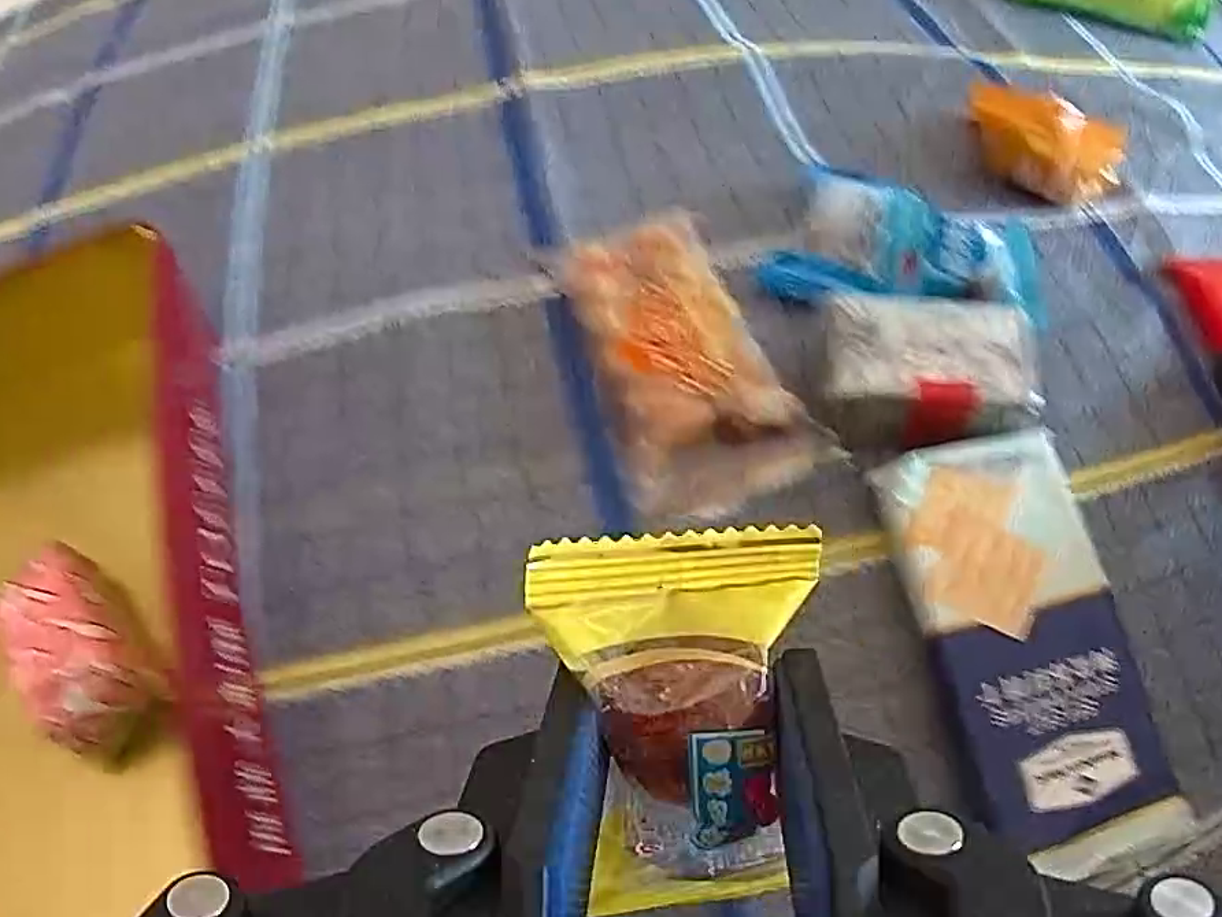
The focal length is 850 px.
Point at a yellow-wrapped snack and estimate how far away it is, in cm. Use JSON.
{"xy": [665, 627], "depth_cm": 10.9}
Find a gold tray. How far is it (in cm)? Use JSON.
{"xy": [48, 403], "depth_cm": 22.2}
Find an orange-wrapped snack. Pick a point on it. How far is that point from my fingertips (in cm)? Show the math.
Where the fingertips would meet: pixel (692, 680), depth ~ 13.1 cm
Orange-wrapped snack: pixel (710, 422), depth ~ 21.9 cm
Ahead = object depth - fingertip depth = 21.9 - 13.1 = 8.8 cm
Right of the fingertips ~ 0.5 cm
Down from the fingertips ~ -4.5 cm
Distance = sqrt(ahead**2 + right**2 + down**2) = sqrt(8.8**2 + 0.5**2 + (-4.5)**2) = 9.9 cm
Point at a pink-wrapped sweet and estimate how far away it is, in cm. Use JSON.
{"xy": [70, 639], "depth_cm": 16.1}
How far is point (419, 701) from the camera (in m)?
0.190
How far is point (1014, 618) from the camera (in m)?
0.194
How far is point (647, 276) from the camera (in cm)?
23.7
